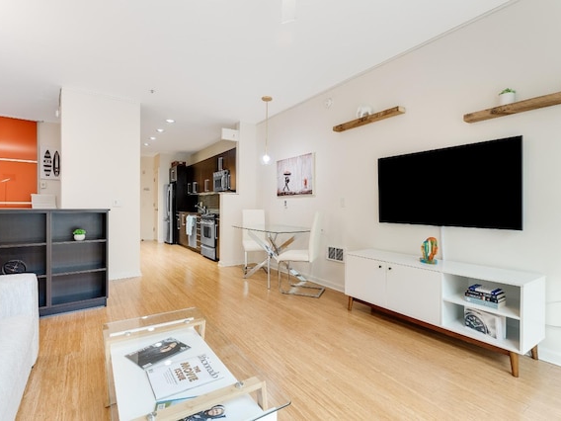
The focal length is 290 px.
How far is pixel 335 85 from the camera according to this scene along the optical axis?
3.83 m

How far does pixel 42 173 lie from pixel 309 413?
6.07 meters

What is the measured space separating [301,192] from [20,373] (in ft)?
11.8

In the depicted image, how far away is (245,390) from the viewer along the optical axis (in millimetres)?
1220

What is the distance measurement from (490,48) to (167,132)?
18.3 feet

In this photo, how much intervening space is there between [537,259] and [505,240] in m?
0.23

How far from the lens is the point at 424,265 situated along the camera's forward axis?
249 centimetres

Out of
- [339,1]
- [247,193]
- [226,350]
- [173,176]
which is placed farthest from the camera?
[173,176]

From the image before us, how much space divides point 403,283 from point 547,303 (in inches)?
37.0

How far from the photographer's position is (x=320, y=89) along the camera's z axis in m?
3.97

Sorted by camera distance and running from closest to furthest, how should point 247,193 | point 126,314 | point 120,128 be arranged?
point 126,314, point 120,128, point 247,193

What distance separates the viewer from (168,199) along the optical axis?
27.2ft

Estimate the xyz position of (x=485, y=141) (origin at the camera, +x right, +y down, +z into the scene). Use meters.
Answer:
(1.66, -0.56, 2.43)

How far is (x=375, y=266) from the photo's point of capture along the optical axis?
2813mm

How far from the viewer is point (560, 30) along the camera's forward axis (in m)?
2.10

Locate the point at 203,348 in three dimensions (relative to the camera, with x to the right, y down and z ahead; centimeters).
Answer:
(-43, 77, 162)

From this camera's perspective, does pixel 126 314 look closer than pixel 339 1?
No

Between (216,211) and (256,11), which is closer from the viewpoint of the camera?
(256,11)

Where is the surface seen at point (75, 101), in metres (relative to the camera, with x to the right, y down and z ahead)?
(-2.71, -1.44, 3.77)

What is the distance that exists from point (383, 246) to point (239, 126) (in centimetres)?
340

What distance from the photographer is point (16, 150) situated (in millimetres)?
5027

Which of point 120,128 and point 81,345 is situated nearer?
point 81,345

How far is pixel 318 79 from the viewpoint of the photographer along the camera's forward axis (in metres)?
3.65
